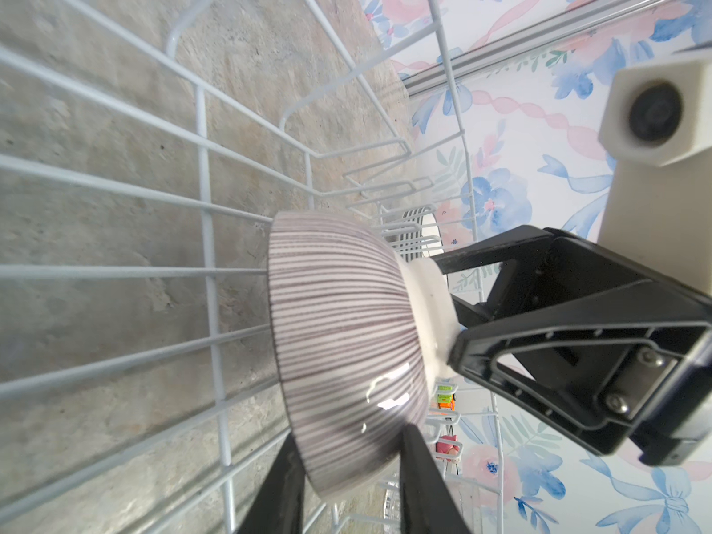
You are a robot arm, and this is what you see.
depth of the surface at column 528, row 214 63 cm.
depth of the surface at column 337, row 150 30 cm.
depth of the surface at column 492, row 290 19 cm.
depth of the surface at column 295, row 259 8 cm.
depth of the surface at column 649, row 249 14 cm.
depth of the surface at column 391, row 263 11 cm.
